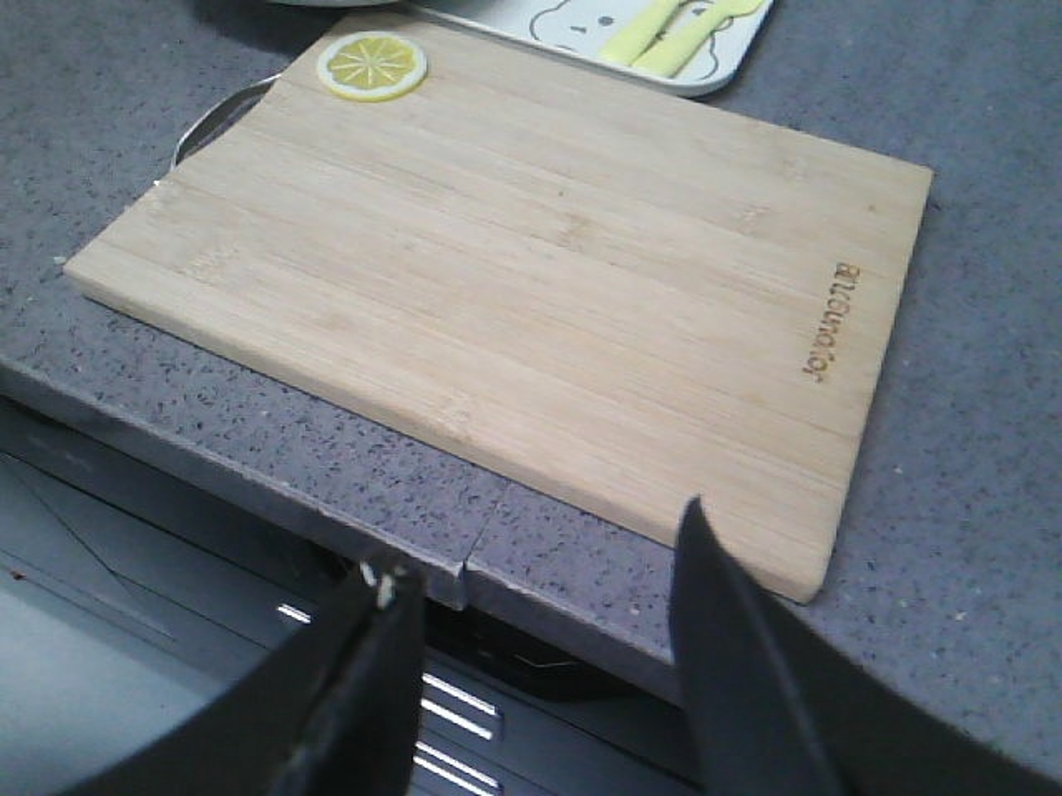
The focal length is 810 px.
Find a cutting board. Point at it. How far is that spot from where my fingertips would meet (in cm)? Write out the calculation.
Where the fingertips would meet: at (547, 602), depth ≈ 11.7 cm
Cutting board: at (618, 291), depth ≈ 34.8 cm
Ahead = object depth − fingertip depth = 34.8 − 11.7 = 23.1 cm
Right of the fingertips ≈ 3.6 cm
Down from the fingertips ≈ -6.9 cm
Total distance = √(ahead² + right² + down²) = √(23.1² + 3.6² + (-6.9)²) = 24.4 cm
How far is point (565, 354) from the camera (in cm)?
32.8
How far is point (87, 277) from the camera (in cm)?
34.5
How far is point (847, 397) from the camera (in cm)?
31.8
